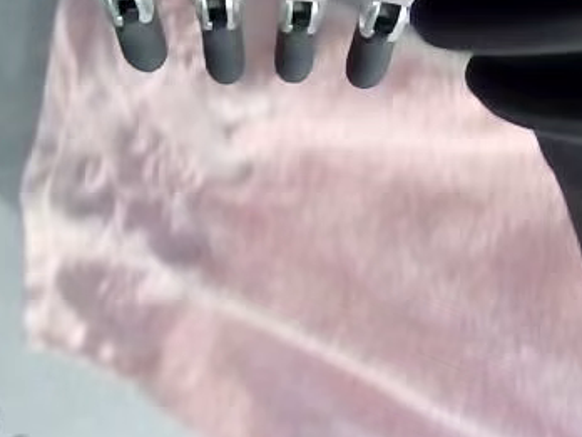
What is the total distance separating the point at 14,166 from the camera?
409 mm

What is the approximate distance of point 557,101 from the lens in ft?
0.215

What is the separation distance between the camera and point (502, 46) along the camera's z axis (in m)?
0.065

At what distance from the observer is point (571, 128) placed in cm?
6.5

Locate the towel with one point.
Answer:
(347, 315)

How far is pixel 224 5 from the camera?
0.160 metres
